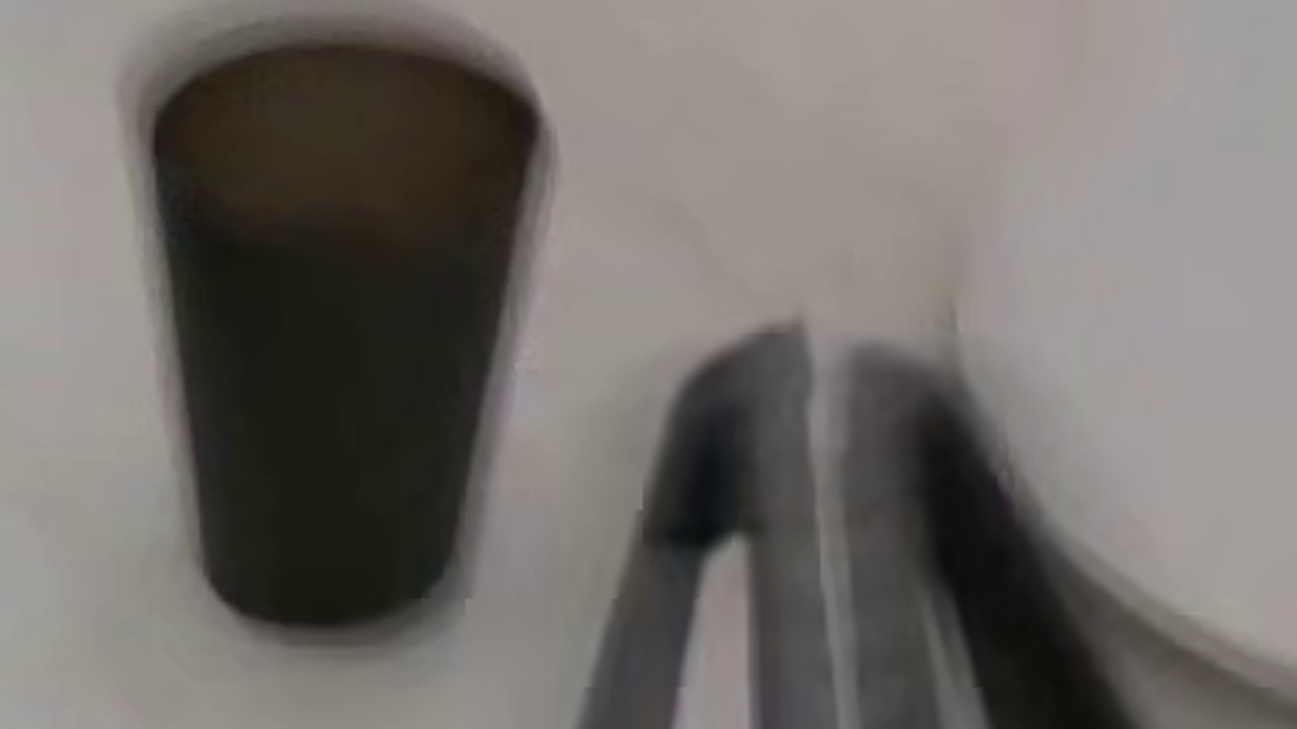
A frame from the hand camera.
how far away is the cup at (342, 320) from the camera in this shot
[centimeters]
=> The depth is 33.2 cm.
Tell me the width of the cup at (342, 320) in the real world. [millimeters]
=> I'd say 65 mm.
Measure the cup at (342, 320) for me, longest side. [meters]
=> 0.127 m end to end.
